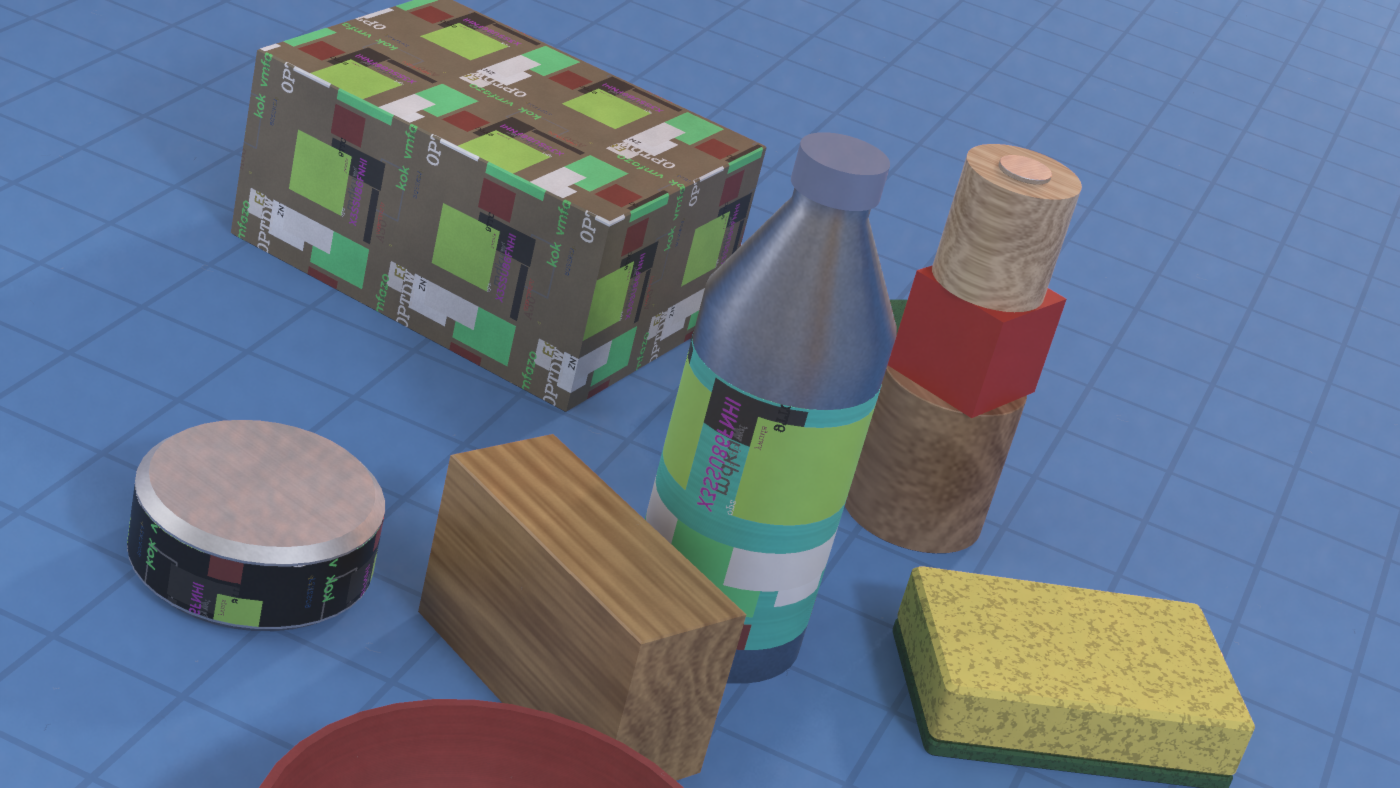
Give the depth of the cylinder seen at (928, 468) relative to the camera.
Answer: approx. 36.1 inches
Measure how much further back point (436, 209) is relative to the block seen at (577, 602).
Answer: approx. 8.5 inches
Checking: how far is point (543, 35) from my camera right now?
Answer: approx. 51.4 inches
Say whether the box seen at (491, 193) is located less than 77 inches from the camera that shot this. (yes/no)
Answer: yes
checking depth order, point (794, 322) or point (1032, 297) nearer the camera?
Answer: point (794, 322)
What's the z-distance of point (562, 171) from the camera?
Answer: approx. 37.5 inches
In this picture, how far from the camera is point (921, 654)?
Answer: approx. 33.2 inches
